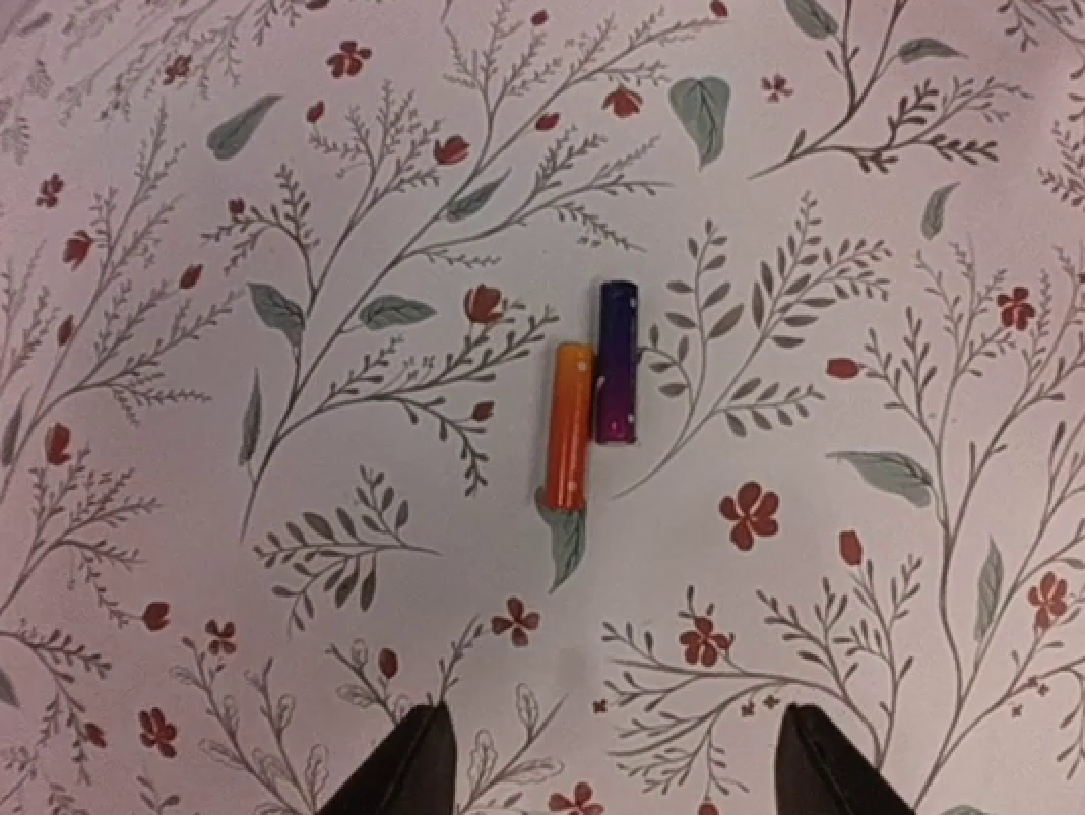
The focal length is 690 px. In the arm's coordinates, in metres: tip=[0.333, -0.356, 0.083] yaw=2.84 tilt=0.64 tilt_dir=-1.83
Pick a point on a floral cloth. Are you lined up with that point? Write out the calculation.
Floral cloth: at (919, 167)
Where the gripper would land if lowered straight down: (626, 653)
Gap right in the image ≈ 0.093 m
Gap up in the image ≈ 0.141 m
Image right, in the arm's axes = (cos(yaw), sin(yaw)) = (cos(2.84), sin(2.84)) = (-0.955, 0.297)
Image up, in the arm's axes = (-sin(yaw), cos(yaw)) = (-0.297, -0.955)
Move = gap right × image right + gap up × image up = 0.093 × (-0.955, 0.297) + 0.141 × (-0.297, -0.955) = (-0.131, -0.107) m
Target = tip + move = (0.333, -0.356) + (-0.131, -0.107) = (0.202, -0.463) m
Distance to move = √((-0.131)² + (-0.107)²) = 0.169 m
Lined up (within 0.02 m)? 0.169 ≥ 0.02, so no
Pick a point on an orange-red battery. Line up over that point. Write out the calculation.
Orange-red battery: at (571, 387)
Where the gripper would land if lowered straight down: (626, 653)
Gap right in the image ≈ -0.014 m
Gap up in the image ≈ 0.069 m
Image right, in the arm's axes = (cos(yaw), sin(yaw)) = (cos(2.84), sin(2.84)) = (-0.955, 0.297)
Image up, in the arm's axes = (-sin(yaw), cos(yaw)) = (-0.297, -0.955)
Move = gap right × image right + gap up × image up = -0.014 × (-0.955, 0.297) + 0.069 × (-0.297, -0.955) = (-0.007, -0.070) m
Target = tip + move = (0.333, -0.356) + (-0.007, -0.070) = (0.326, -0.426) m
Distance to move = √((-0.007)² + (-0.070)²) = 0.070 m
Lined up before moving (within 0.02 m)? 0.070 ≥ 0.02, so no
